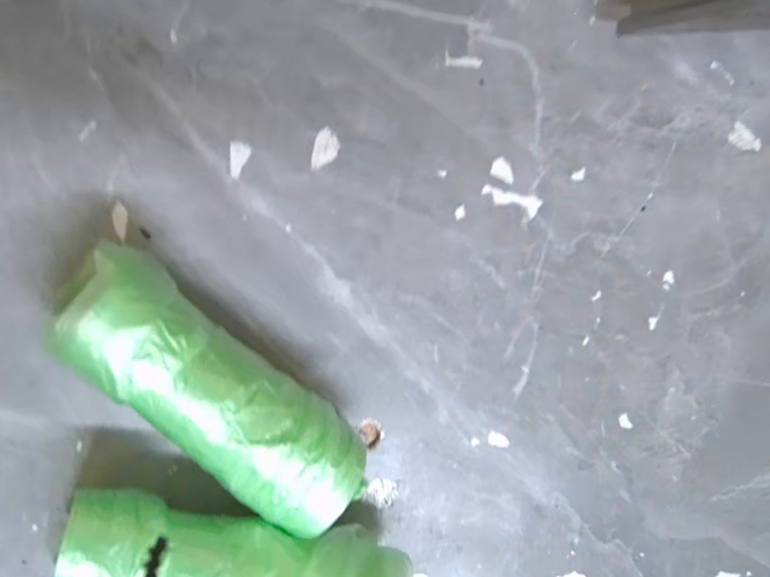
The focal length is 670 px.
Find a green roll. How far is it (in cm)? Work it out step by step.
Location: (256, 428)
Edge pixels: (75, 284), (350, 502)
Apparent size = √((350 - 75)² + (502 - 284)²) = 351 px
Actual size ≈ 10.6 cm
Distance from the camera = focal length × actual size / apparent size = 670 × 10.6 / 351 = 20.2 cm
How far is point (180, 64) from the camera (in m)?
0.216
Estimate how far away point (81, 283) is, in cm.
19.8
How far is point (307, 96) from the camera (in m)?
0.225
